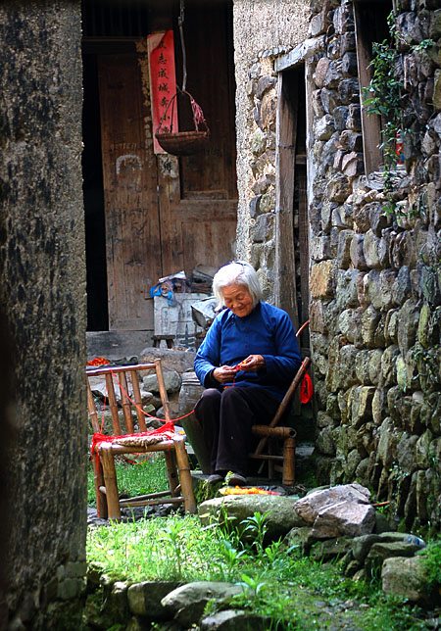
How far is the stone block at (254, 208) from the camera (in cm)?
1107.8
